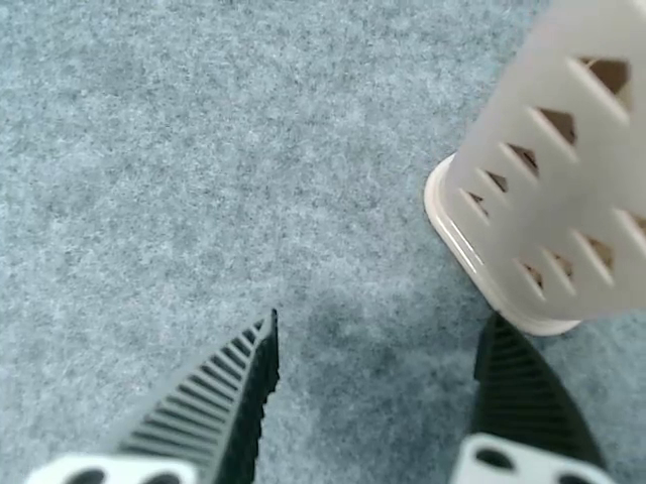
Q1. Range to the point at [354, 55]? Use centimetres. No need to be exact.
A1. Roughly 16 centimetres.

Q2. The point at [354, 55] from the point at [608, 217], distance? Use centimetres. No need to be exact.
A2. Roughly 11 centimetres.

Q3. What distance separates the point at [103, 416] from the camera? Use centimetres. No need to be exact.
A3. Roughly 13 centimetres.

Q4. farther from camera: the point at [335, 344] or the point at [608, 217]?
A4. The point at [335, 344].

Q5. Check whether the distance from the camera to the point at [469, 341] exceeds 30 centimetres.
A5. No.

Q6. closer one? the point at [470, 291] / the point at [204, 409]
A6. The point at [204, 409].

